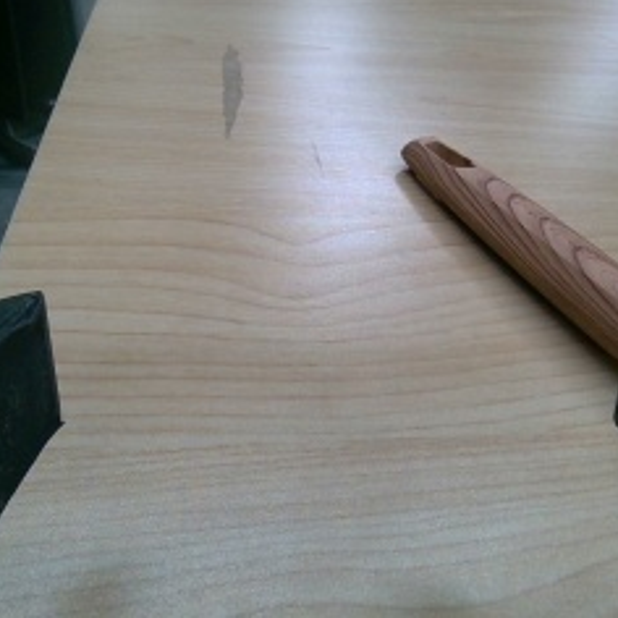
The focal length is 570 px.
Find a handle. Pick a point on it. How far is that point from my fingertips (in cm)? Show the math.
Where the fingertips would meet: at (328, 313), depth ≈ 11.2 cm
Handle: at (577, 276), depth ≈ 15.9 cm
Ahead = object depth - fingertip depth = 15.9 - 11.2 = 4.7 cm
Right of the fingertips ≈ 7.4 cm
Down from the fingertips ≈ -1.0 cm
Total distance = √(ahead² + right² + down²) = √(4.7² + 7.4² + (-1.0)²) = 8.8 cm
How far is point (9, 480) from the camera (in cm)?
7.7
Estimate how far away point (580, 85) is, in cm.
29.1
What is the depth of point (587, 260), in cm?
16.0
